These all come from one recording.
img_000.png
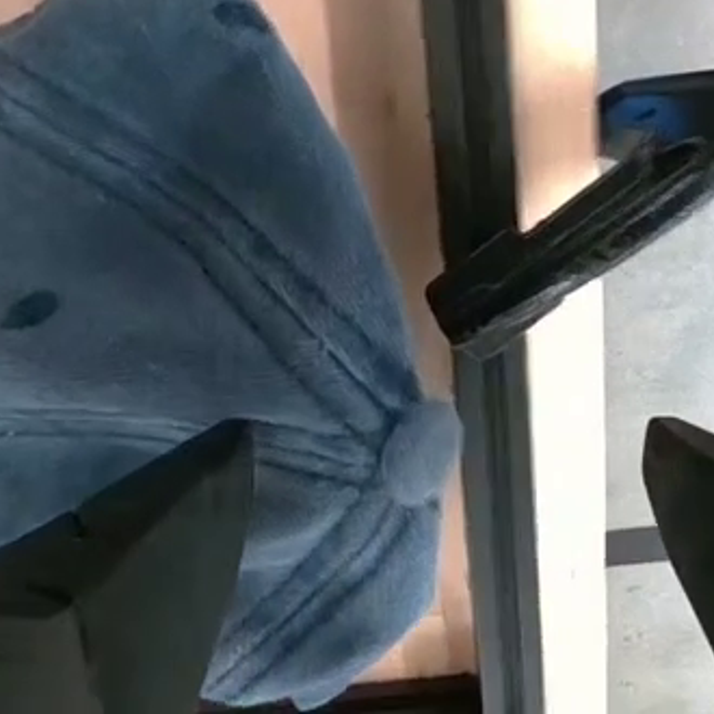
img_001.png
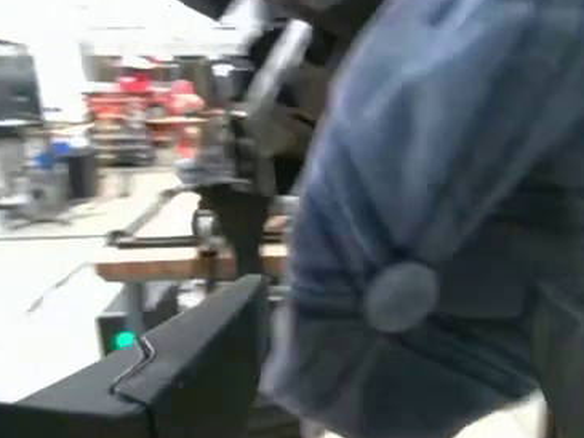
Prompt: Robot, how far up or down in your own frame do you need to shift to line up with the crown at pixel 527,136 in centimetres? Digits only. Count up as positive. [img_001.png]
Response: 3.5

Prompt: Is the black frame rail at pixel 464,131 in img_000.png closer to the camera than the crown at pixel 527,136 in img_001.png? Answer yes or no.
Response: No.

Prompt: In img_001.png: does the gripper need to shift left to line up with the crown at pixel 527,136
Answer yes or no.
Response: No.

